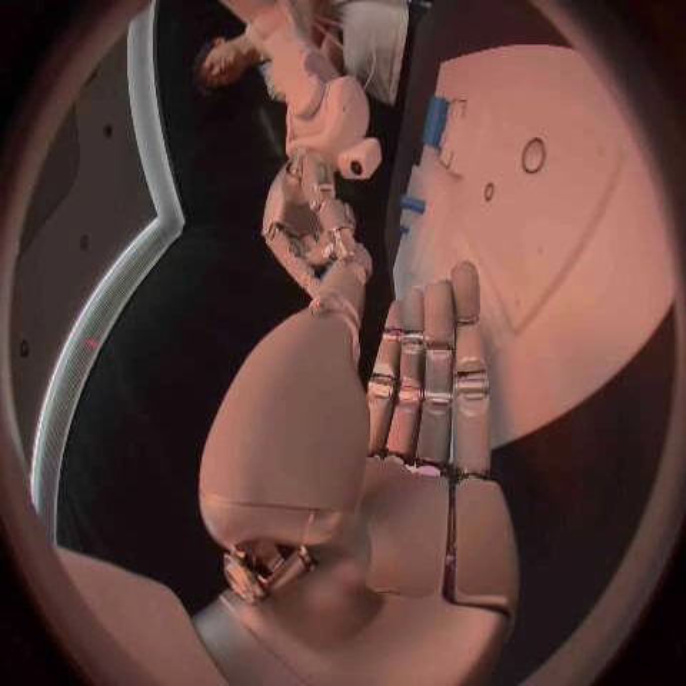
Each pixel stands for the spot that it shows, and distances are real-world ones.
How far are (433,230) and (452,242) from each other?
0.055m

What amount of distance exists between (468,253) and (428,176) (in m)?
0.163

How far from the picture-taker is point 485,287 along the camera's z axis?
0.131 m

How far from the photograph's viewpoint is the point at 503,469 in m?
0.098

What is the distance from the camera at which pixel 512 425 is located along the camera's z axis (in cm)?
9.7

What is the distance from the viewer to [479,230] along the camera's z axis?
132 millimetres

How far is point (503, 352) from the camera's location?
11.1 cm

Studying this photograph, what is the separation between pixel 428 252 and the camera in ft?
0.809

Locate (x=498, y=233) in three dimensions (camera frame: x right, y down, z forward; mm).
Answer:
(115, -65, 108)

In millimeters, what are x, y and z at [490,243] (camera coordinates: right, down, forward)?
(115, -62, 118)

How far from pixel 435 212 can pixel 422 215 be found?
4.4 cm

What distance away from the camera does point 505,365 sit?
10.9 cm

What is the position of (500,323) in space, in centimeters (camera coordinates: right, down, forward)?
(11.5, -1.1, 11.4)

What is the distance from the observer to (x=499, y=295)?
111mm

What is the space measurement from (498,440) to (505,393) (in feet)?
0.095

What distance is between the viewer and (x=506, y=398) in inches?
4.16
